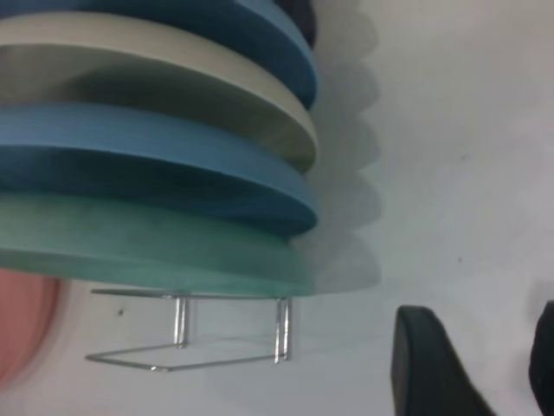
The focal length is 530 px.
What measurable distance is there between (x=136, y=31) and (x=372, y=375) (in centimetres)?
23.2

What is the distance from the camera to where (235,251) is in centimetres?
21.5

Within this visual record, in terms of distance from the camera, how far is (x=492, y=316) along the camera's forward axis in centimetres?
29.2

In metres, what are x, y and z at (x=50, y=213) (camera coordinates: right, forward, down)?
(-0.081, 0.193, 0.000)

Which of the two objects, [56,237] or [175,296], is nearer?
[56,237]

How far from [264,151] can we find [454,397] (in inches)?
6.40

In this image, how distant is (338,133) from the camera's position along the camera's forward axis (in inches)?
14.00

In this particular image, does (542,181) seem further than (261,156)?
Yes

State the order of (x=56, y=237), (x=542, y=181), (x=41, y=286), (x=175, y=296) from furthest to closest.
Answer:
(x=41, y=286) → (x=175, y=296) → (x=542, y=181) → (x=56, y=237)

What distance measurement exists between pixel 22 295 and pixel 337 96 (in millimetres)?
328

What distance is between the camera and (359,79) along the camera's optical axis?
35.4 centimetres

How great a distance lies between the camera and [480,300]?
0.296 metres

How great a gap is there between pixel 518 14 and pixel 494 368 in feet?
0.668

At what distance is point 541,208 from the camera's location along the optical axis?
0.949 feet

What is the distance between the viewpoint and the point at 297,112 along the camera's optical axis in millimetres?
254

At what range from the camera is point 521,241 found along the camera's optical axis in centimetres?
29.1

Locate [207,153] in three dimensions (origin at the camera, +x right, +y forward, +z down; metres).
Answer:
(-0.025, 0.204, -0.023)

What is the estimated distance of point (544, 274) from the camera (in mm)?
283

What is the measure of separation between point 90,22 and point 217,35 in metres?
0.060

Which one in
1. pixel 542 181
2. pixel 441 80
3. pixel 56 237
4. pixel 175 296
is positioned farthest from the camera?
pixel 175 296

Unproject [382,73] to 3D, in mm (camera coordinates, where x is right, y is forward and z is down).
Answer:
(72, 347, -91)

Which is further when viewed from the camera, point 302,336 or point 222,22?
point 302,336

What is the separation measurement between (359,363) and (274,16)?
206mm
